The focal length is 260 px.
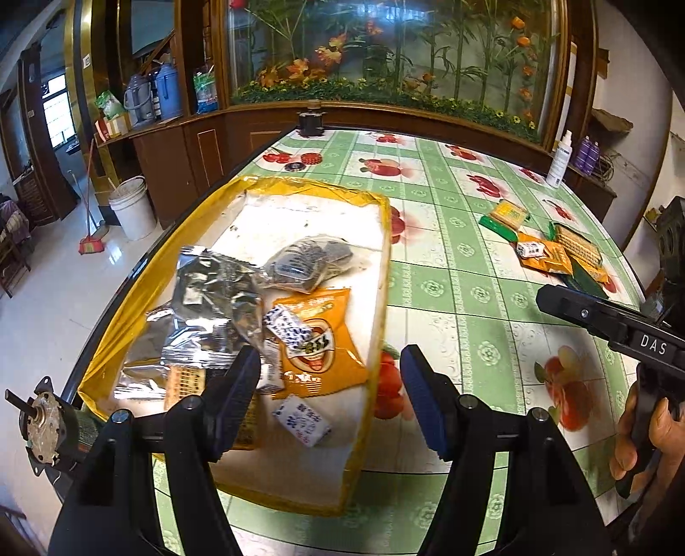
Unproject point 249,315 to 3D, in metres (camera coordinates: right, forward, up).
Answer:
(-0.050, 0.158, -0.022)

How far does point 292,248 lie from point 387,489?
0.183 meters

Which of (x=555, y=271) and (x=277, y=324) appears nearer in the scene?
(x=277, y=324)

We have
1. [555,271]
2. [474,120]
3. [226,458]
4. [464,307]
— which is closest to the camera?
[226,458]

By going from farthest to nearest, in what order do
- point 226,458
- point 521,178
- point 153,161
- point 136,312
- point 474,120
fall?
point 153,161
point 474,120
point 521,178
point 136,312
point 226,458

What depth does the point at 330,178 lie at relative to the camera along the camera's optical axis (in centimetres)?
39.1

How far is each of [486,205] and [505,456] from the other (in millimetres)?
365

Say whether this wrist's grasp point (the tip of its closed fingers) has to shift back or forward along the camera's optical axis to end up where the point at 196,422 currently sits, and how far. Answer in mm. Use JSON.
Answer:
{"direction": "back", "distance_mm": 67}

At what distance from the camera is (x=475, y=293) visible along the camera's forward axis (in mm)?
232

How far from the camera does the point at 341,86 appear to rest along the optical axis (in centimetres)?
106.2

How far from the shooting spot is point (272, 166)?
42.8 cm

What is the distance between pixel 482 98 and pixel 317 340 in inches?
59.16

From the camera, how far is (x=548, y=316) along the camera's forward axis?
0.209 metres

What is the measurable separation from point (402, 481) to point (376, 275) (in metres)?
0.176

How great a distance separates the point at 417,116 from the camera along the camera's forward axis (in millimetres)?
1041

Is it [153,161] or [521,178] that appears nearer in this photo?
[521,178]

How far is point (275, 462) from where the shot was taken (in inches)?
5.14

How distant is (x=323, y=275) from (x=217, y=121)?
1.402 metres

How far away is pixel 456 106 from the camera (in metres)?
1.009

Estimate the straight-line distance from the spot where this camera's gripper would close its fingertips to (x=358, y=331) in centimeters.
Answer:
7.5

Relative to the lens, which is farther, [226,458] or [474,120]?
[474,120]

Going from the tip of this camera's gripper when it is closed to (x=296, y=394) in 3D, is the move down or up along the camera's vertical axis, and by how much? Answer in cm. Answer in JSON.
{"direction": "down", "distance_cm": 4.1}

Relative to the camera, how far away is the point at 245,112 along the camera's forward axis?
1124 millimetres

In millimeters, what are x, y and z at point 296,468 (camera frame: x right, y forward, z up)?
(-20, 128, -113)

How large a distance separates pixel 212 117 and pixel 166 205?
0.659 metres

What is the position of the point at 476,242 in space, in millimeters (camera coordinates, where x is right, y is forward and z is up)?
(182, 289, 47)

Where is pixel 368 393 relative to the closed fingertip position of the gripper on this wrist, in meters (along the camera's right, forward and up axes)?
(0.022, 0.008, -0.029)
